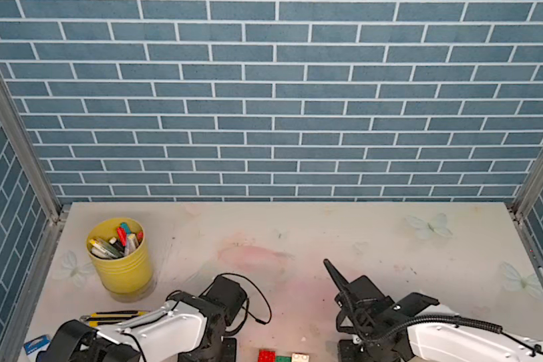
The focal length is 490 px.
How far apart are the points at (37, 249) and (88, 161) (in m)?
0.252
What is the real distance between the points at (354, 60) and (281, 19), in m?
0.167
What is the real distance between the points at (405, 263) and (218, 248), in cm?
43.4
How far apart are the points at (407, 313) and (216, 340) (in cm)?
28.4
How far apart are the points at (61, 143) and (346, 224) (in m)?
0.692
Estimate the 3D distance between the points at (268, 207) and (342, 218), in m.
0.190
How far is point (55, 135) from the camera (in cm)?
110.3
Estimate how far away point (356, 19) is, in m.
0.903
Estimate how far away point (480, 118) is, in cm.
108.0
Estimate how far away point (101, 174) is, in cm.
119.7
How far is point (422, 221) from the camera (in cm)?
121.6
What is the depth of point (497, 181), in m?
1.223
